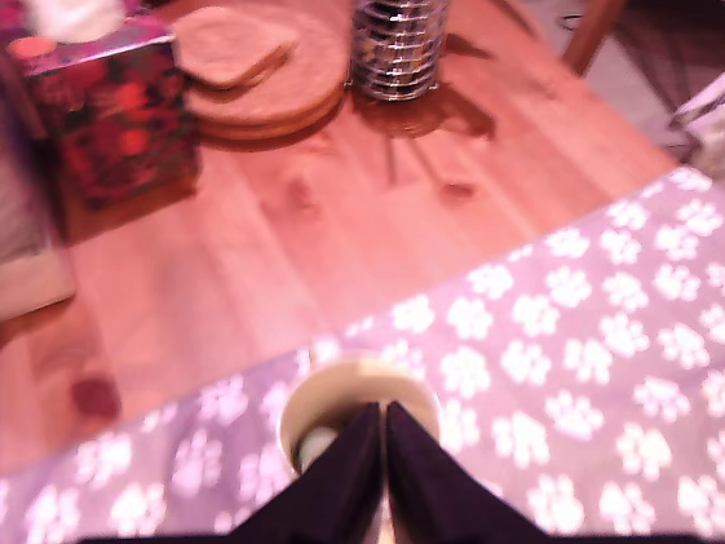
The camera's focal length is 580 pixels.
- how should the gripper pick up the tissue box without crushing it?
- Grip it gently by its sides, keeping clear of the tissue sticking out of the top.
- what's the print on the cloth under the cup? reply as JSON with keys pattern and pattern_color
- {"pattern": "paw prints", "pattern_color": "white"}
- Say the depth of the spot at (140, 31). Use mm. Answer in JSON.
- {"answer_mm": 399}
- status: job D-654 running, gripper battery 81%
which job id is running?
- D-654
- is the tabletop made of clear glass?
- no, it's wood
